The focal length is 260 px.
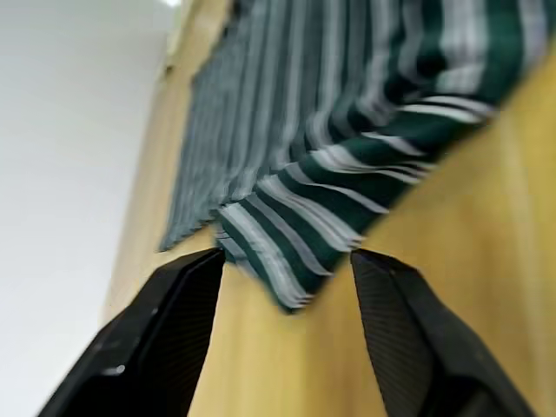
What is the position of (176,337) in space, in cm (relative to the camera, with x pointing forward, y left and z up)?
(6.3, 2.5, -2.7)

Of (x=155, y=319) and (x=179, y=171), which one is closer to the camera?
(x=155, y=319)

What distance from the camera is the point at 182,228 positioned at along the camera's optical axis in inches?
14.19

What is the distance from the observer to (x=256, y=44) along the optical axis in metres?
0.296

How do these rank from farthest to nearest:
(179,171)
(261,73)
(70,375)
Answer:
(179,171) > (261,73) > (70,375)

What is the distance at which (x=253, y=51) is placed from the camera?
30.0 centimetres

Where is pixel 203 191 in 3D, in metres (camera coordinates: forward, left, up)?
(0.328, 0.096, 0.041)

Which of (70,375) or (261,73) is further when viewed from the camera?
(261,73)

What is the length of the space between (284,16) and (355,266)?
0.270 metres

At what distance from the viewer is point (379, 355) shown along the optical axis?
7.5 cm

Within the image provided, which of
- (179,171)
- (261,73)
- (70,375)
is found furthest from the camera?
(179,171)

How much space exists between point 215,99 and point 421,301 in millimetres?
384

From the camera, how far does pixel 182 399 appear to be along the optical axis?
0.218ft

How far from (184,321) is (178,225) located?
0.330 metres

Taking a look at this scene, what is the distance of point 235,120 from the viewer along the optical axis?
0.301m

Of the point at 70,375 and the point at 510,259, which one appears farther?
the point at 510,259

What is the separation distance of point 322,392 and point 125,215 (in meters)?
0.705

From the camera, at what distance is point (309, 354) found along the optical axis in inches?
6.01

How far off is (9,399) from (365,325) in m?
0.699

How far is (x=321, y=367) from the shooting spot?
0.145m

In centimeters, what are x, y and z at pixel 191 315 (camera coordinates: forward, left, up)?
(7.0, 2.4, -2.4)

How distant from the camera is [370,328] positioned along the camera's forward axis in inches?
3.22

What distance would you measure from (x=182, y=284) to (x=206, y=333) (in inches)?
0.90
